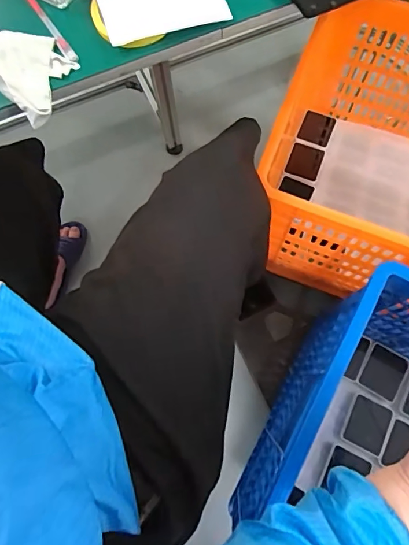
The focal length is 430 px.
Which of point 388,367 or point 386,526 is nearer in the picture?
point 386,526

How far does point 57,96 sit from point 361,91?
752 millimetres

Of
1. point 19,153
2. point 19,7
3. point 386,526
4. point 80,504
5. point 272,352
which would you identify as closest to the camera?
point 80,504

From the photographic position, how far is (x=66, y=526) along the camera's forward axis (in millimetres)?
225

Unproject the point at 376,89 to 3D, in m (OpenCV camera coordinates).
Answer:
(0.399, -0.427, 0.920)

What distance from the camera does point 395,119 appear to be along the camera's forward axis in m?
0.978

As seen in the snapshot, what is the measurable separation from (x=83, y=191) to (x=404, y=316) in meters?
0.887

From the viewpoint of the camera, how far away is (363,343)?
93.5cm

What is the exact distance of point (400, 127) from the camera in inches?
39.15

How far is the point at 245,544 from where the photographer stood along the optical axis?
0.385 m

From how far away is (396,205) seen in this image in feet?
3.250

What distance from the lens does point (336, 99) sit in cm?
99.0

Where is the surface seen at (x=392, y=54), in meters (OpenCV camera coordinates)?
(0.390, -0.455, 0.812)

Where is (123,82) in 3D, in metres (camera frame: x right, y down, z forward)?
(-0.236, -0.565, 1.209)

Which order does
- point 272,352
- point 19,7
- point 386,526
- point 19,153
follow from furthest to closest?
point 272,352 → point 19,153 → point 19,7 → point 386,526

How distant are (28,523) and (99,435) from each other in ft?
0.615

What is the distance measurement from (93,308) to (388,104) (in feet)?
2.790

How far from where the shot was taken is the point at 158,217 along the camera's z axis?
496 millimetres

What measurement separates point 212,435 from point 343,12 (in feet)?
2.562

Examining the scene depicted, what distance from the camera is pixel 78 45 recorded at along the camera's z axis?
0.470 meters

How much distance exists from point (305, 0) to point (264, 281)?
0.653 meters

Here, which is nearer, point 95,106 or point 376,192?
point 376,192

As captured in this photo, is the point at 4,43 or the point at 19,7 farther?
the point at 19,7
